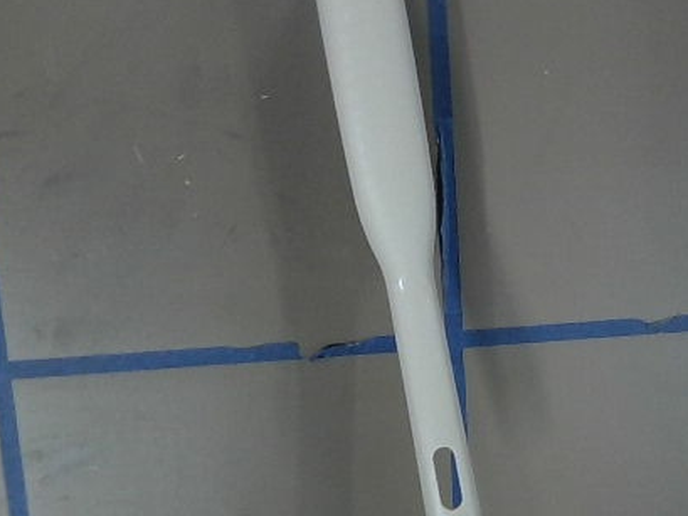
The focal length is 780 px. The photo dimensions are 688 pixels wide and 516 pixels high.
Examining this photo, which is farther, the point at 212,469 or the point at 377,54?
the point at 212,469

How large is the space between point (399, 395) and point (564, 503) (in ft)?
0.38

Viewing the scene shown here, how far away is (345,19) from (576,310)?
194 millimetres

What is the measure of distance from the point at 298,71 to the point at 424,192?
0.325 ft

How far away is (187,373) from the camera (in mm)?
417

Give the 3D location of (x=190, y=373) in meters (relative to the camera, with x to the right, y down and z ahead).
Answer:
(-0.080, 0.061, 0.417)

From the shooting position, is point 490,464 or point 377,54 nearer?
point 377,54

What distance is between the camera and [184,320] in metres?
0.41

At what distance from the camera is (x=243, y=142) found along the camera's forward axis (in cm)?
40.7

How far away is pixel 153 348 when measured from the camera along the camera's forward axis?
0.42 m

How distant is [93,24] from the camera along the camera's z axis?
0.40 meters

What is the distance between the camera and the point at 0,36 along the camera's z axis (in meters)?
0.40

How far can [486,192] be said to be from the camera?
410mm

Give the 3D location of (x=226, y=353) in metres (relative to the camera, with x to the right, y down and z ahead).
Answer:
(-0.062, 0.051, 0.416)

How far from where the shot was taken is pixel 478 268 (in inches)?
16.29

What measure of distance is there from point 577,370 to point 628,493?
8.0cm

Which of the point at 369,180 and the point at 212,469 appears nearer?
the point at 369,180

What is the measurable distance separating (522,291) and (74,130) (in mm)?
243

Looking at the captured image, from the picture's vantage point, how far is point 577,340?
41.8 cm

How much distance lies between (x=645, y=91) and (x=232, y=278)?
238mm

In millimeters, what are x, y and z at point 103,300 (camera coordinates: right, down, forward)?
(-123, 22, 413)
